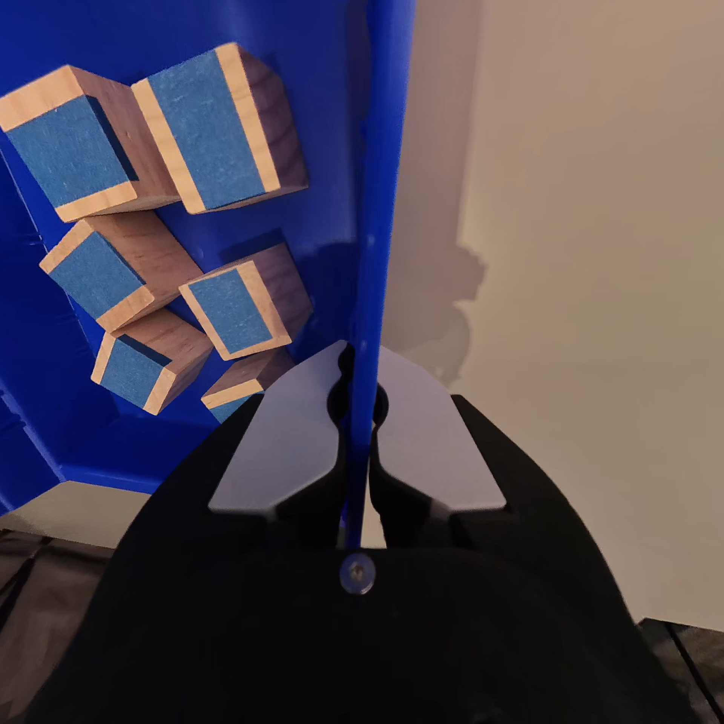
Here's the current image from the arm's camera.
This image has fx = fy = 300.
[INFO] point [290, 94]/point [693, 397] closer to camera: point [290, 94]
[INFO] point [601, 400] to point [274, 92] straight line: 0.219 m
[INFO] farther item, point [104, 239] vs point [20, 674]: point [20, 674]
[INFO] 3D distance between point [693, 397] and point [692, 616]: 0.279 m
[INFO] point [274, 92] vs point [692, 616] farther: point [692, 616]
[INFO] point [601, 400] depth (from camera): 0.177 m
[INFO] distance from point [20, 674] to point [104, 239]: 0.483 m
